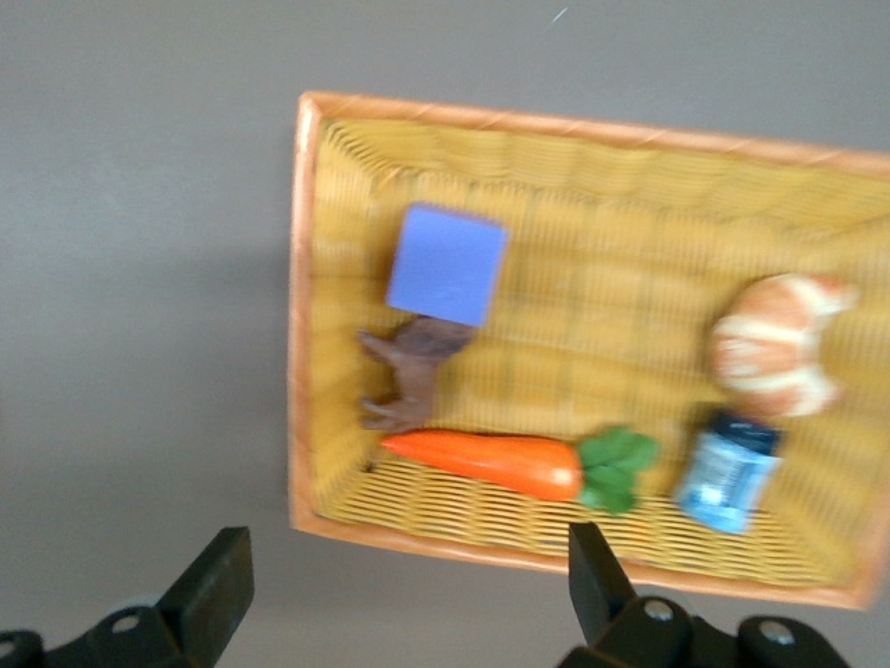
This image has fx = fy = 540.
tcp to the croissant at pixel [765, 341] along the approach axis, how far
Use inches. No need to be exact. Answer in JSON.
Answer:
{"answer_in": 7}
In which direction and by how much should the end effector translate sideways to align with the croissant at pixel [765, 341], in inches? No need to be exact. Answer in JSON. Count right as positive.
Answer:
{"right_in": 8}
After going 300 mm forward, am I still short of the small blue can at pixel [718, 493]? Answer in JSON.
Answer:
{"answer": false}
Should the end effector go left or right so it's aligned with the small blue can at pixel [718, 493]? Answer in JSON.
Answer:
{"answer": "right"}
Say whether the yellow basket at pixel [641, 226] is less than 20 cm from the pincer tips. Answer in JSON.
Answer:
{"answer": false}
